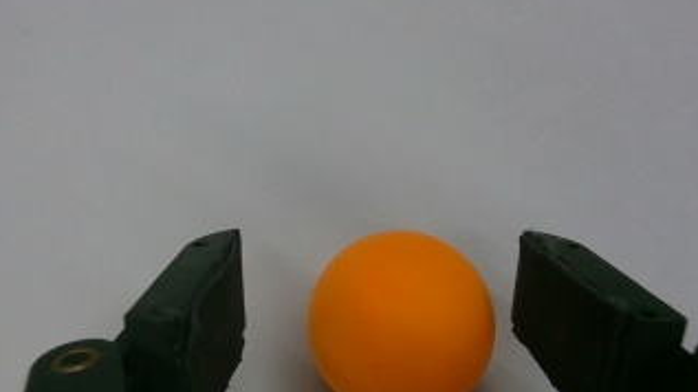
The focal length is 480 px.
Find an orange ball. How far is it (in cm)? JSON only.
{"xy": [401, 324], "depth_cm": 8.7}
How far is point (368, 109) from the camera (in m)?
0.157
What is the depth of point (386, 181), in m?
0.144
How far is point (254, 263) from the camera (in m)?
0.130
